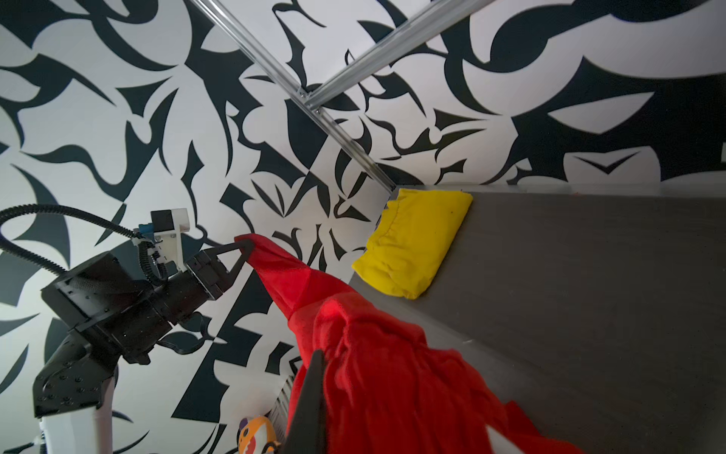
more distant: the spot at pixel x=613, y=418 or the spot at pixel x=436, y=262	the spot at pixel x=436, y=262
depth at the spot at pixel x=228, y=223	0.687 metres
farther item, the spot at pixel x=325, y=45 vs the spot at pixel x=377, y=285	the spot at pixel x=377, y=285
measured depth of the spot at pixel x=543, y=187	0.568 metres
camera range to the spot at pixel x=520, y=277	0.506 metres
